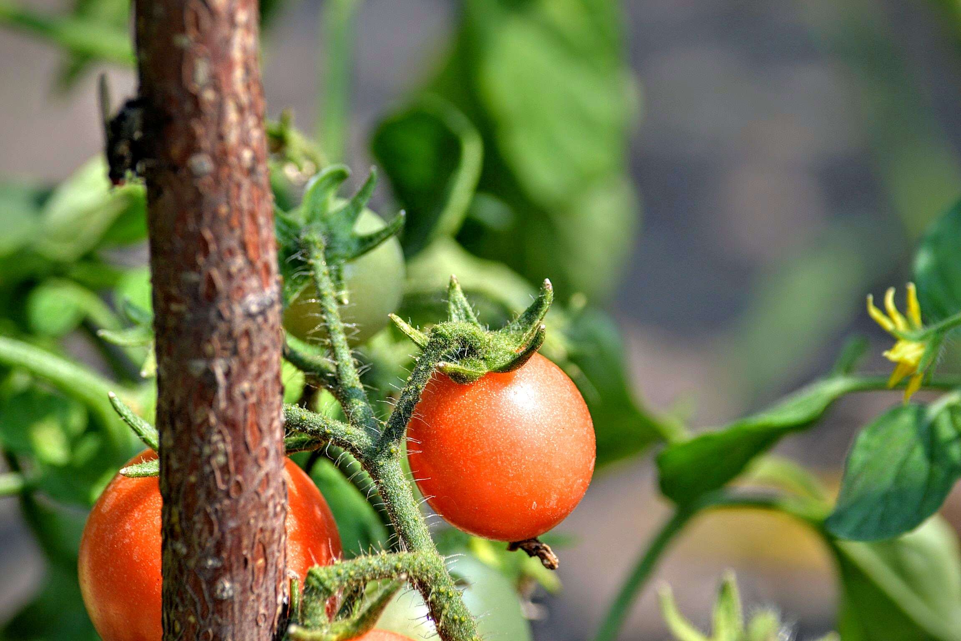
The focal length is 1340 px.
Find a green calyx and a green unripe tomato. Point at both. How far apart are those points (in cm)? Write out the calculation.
Green calyx: pixel (478, 339), depth ≈ 17.6 cm
Green unripe tomato: pixel (361, 291), depth ≈ 22.0 cm
Gap in the image plane ≈ 2.1 cm
Depth gap = 22.0 - 17.6 = 4.4 cm
Straight-line distance = sqrt(gap in the image plane^2 + depth gap^2) = sqrt(2.1^2 + 4.4^2) = 4.9 cm
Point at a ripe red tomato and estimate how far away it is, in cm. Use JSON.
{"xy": [504, 450], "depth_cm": 18.1}
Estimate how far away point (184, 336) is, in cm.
15.5
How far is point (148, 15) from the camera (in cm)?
14.9
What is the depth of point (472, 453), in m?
0.18
